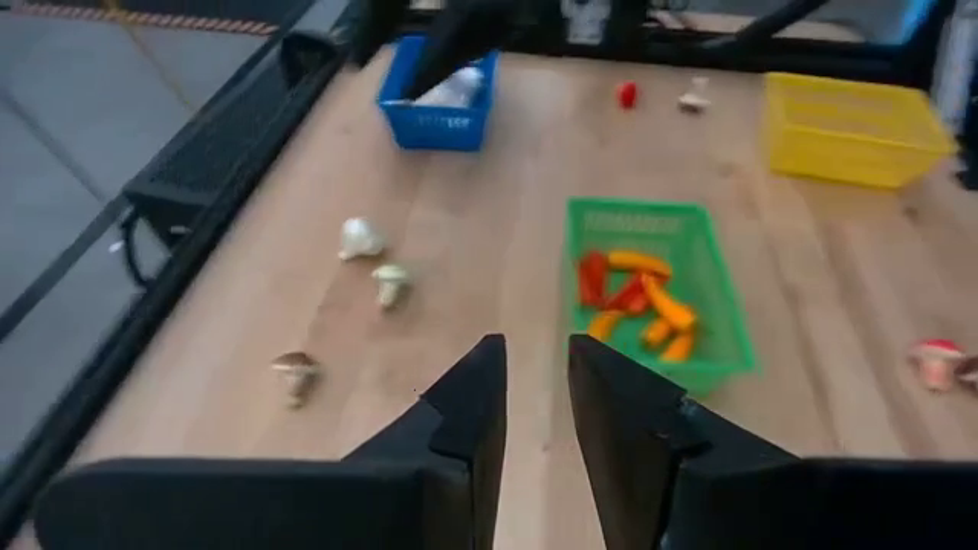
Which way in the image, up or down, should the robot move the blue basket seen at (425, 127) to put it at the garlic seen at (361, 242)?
down
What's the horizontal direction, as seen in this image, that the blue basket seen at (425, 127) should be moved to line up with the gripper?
right
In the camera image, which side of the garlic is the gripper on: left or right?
right
